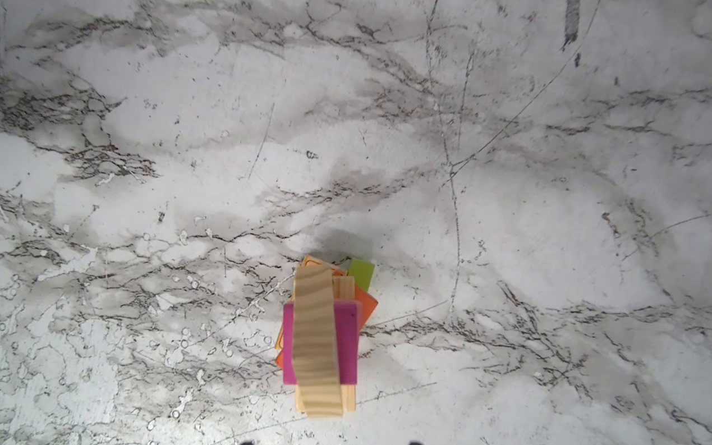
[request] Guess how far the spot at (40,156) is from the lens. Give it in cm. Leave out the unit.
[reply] 26
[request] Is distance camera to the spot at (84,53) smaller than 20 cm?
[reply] No.
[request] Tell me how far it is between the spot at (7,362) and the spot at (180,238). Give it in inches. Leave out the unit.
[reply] 6
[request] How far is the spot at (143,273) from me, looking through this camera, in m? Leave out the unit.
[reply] 0.26
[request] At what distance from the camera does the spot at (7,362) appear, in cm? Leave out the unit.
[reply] 25
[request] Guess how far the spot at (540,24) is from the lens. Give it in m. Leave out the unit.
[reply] 0.29
